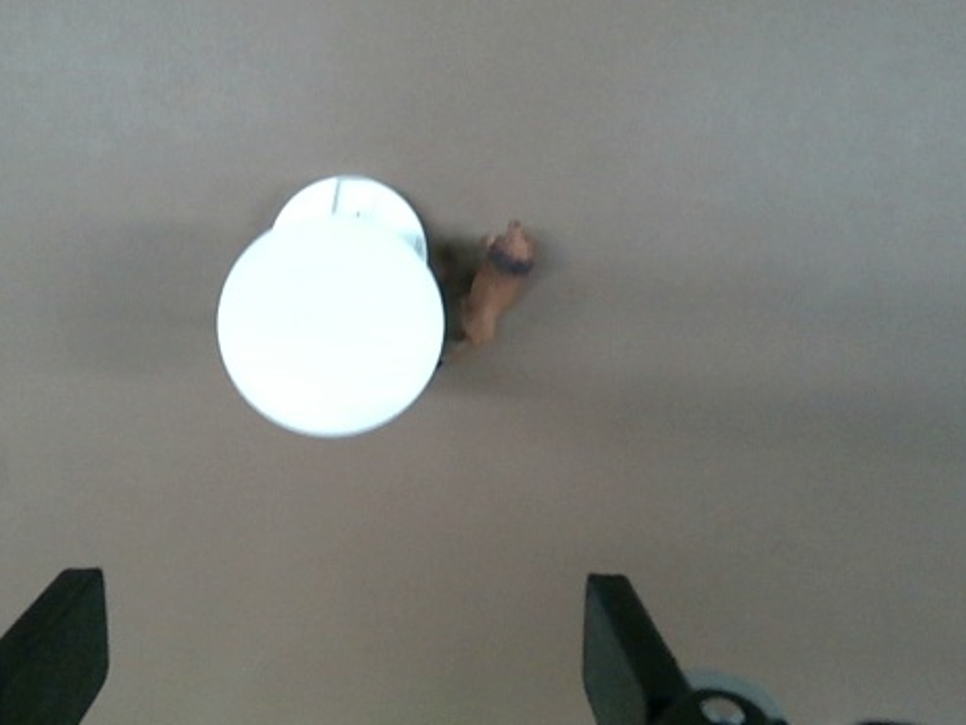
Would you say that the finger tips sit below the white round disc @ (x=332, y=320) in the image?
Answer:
Yes.
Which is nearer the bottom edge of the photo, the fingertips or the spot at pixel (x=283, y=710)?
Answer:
The spot at pixel (x=283, y=710).
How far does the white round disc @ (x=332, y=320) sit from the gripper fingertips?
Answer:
262 millimetres.
